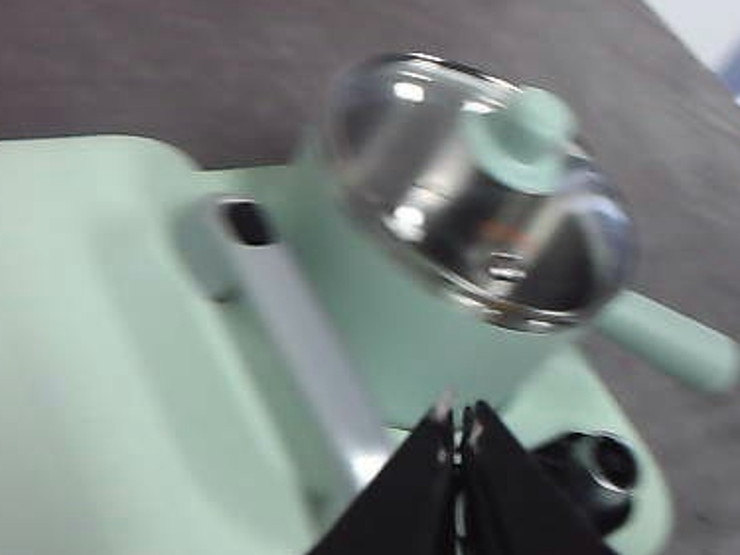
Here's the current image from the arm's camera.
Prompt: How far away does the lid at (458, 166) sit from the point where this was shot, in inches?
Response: Estimated at 14.9in.

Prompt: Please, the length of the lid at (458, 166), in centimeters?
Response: 15.5cm.

